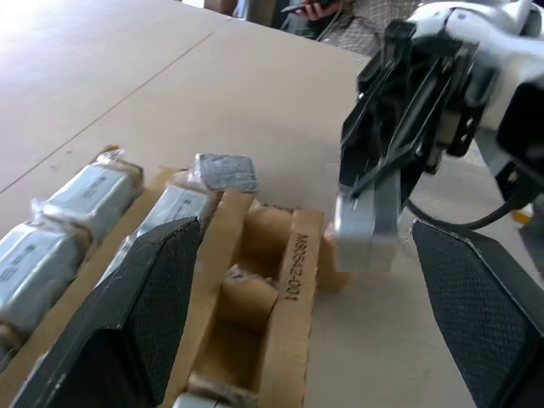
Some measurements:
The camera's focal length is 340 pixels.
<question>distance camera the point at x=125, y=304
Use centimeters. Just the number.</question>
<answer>6.0</answer>
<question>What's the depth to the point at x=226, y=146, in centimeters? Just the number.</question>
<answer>28.3</answer>
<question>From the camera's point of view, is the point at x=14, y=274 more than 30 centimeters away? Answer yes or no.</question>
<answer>No</answer>
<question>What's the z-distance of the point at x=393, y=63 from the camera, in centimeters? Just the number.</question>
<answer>13.7</answer>
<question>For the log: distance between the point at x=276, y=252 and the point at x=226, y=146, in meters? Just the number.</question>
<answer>0.126</answer>
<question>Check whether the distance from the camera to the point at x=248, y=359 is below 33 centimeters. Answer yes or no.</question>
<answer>Yes</answer>
